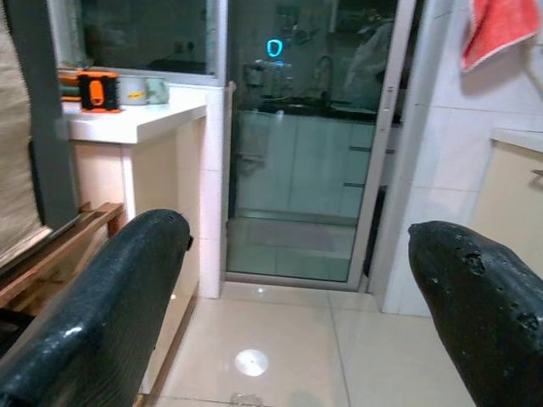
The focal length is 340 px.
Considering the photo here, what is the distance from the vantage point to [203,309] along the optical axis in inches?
50.01

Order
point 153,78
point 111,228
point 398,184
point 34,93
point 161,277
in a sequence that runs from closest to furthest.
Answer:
point 161,277 < point 34,93 < point 111,228 < point 153,78 < point 398,184

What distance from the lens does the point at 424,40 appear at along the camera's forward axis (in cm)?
112.0

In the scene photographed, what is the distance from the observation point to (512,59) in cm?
101.9

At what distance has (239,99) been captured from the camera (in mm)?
1236

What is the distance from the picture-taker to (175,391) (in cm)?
94.9

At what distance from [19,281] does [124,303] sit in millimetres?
487

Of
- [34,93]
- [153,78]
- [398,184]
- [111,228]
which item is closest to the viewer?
[34,93]

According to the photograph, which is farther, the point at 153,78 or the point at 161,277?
the point at 153,78

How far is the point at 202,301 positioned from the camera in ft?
4.303

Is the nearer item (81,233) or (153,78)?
(81,233)

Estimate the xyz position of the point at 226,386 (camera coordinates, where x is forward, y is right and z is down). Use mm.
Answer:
(977, -132, 541)

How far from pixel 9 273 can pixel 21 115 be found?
8.05 inches

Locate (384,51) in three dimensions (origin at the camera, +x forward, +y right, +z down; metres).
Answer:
(1.171, 0.383, -0.502)

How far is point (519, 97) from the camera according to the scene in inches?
41.21

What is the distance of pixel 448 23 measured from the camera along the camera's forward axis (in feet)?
3.313

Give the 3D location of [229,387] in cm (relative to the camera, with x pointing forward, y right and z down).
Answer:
(97.2, -12.4, 54.3)

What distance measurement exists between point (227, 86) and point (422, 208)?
775mm

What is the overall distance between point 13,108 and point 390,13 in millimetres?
1132

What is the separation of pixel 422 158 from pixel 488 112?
0.769 feet

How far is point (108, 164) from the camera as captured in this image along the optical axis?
665 millimetres

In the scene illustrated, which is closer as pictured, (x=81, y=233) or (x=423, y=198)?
(x=81, y=233)
